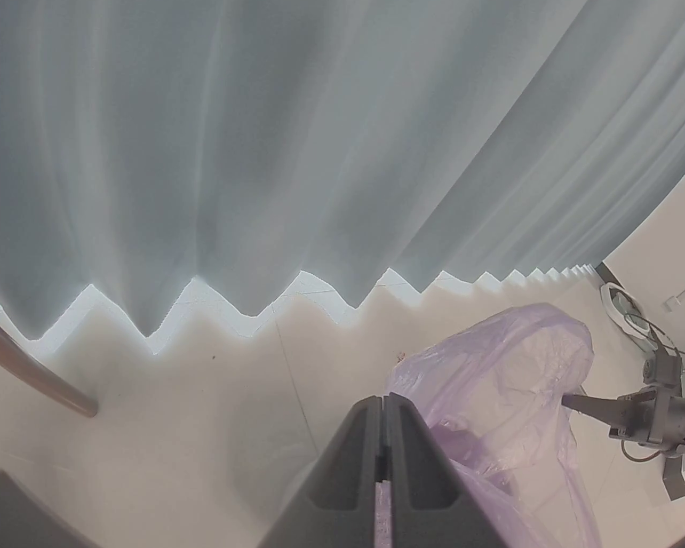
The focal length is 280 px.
What's the distance to pixel (301, 50) from the camera position? Round it.
Answer:
I'd estimate 7 inches.
Roughly how much farther back than pixel (390, 334) is pixel (563, 239)? Round it.
Answer:
That's about 9 inches.
In this photo, does pixel (584, 245) lie less than 20 inches from the point the shot was taken from?
Answer:
nope
Please report the distance between the lens and pixel (146, 216). Round it.
Answer:
Maybe 11 inches.
